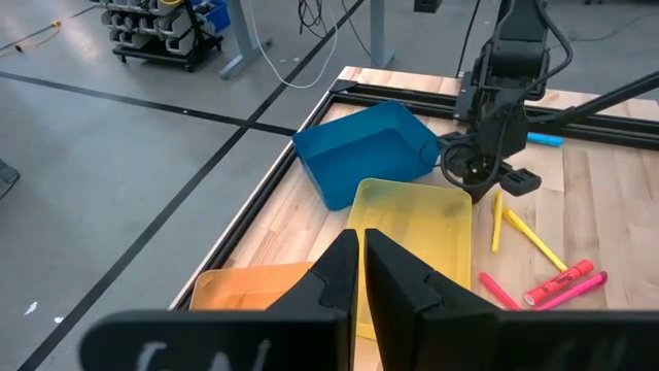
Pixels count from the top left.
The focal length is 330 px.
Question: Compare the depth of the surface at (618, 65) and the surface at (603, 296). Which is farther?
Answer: the surface at (618, 65)

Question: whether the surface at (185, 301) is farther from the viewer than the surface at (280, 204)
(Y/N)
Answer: N

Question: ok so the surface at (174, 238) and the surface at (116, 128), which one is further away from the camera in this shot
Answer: the surface at (116, 128)

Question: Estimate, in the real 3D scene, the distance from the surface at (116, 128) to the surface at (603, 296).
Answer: 2.89 m

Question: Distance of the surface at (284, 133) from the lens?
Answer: 2.24 m

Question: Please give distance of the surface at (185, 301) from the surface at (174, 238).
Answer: 1.34 m

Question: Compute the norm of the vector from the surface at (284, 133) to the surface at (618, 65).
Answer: 2.48 m

